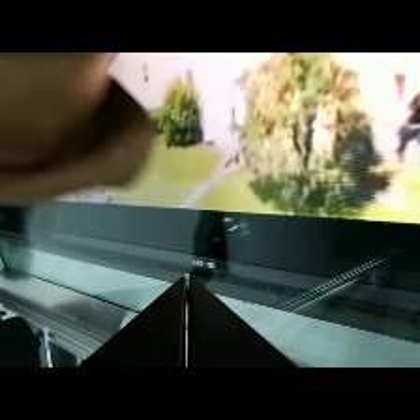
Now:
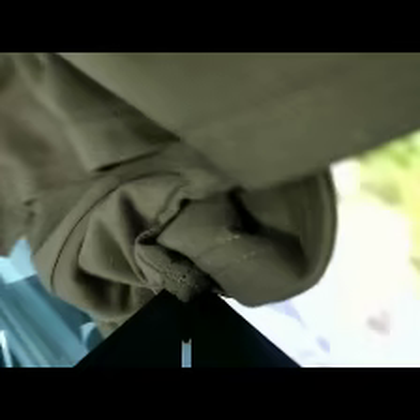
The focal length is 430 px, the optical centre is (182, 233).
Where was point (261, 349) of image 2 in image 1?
on the gripper
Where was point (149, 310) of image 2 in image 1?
on the gripper
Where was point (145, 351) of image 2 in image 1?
on the gripper
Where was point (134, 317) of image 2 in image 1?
on the gripper
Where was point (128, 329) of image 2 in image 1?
on the gripper
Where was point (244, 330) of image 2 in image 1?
on the gripper
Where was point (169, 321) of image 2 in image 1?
on the gripper
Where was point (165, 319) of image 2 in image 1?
on the gripper
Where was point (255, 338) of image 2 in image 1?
on the gripper
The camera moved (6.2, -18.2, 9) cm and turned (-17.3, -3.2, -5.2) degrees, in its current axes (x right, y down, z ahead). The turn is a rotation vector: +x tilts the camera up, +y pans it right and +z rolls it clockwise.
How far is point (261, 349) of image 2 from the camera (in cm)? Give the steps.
Match in image 1: it moves with the camera, so can't triangulate
Estimated depth ≈ 13.0 cm
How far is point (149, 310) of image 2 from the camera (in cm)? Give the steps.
Match in image 1: it moves with the camera, so can't triangulate
Estimated depth ≈ 16.0 cm
